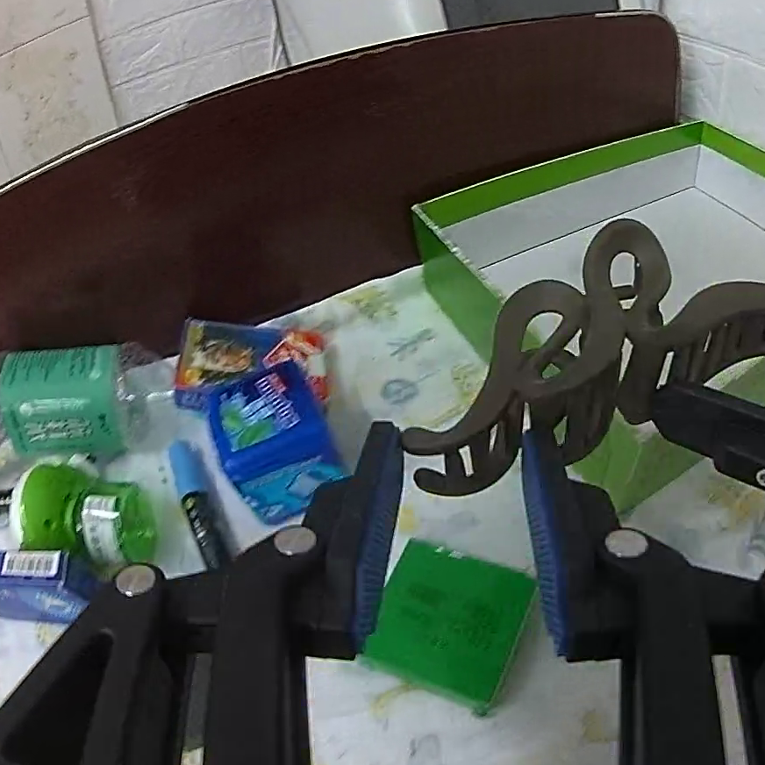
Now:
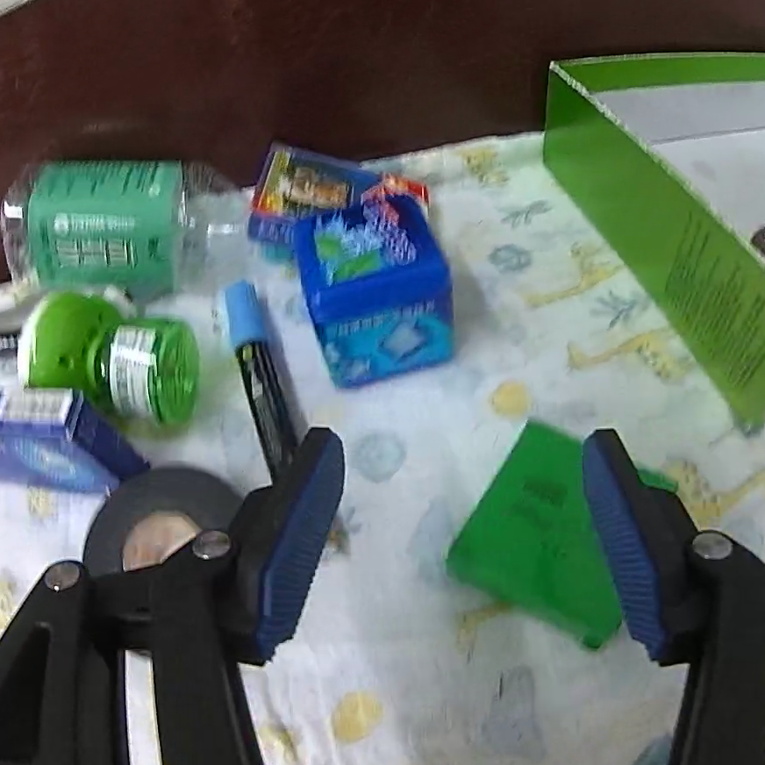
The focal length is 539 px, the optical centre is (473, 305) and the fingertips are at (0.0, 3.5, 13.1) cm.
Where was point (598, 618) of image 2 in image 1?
[480, 693]
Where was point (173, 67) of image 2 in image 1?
[93, 262]
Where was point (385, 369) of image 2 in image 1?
[296, 507]
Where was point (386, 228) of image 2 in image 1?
[275, 400]
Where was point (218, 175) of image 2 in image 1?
[146, 351]
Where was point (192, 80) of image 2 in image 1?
[111, 271]
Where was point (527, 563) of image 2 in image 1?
[419, 652]
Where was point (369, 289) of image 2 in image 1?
[268, 451]
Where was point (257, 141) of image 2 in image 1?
[177, 307]
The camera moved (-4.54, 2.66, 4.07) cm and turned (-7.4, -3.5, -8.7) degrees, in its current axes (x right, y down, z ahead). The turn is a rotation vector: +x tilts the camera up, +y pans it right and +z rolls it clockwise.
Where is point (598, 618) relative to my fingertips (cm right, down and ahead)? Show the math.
In image 1: (480, 693)
Lens distortion: too large to triangulate
Depth ≈ 13.5 cm
Right of the camera ≈ 3.6 cm
Down from the camera ≈ 9.1 cm
From the fingertips = (right, down, depth) - fingertips = (3.6, 9.1, 13.5) - (0.0, 3.5, 13.1) = (3.6, 5.6, 0.4) cm
Between the fingers? no
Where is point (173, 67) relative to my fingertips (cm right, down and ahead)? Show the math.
In image 1: (93, 262)
Lens distortion: too large to triangulate
Depth ≈ 20.8 cm
Right of the camera ≈ -14.2 cm
Down from the camera ≈ -11.3 cm
From the fingertips = (right, down, depth) - fingertips = (-14.2, -11.3, 20.8) - (0.0, 3.5, 13.1) = (-14.2, -14.8, 7.7) cm
Between the fingers? no
